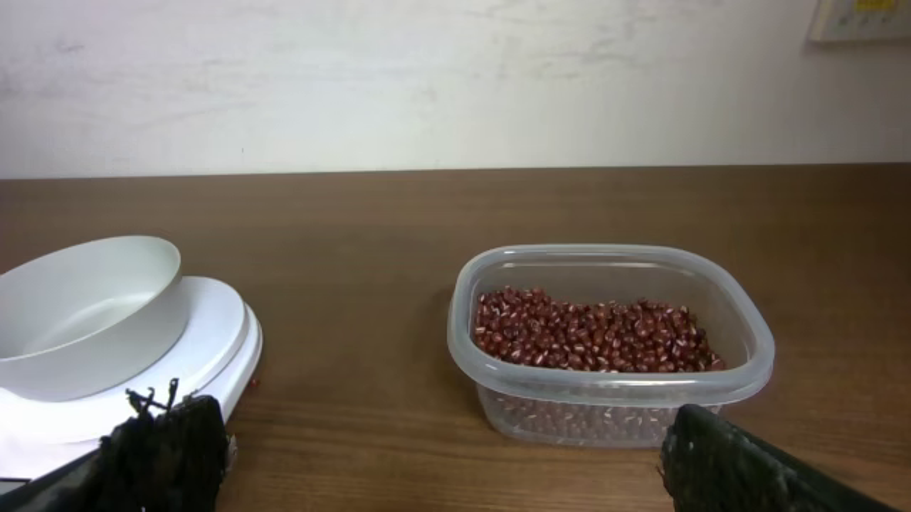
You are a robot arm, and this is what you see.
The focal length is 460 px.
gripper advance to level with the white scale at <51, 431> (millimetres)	112
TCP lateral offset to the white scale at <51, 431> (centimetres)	left 21.7
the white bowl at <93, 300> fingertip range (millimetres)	341
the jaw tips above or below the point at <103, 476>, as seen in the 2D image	above
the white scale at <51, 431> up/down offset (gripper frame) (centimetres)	down 11.9
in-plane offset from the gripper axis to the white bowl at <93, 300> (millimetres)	left 255, down 93
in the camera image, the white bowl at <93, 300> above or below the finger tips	above
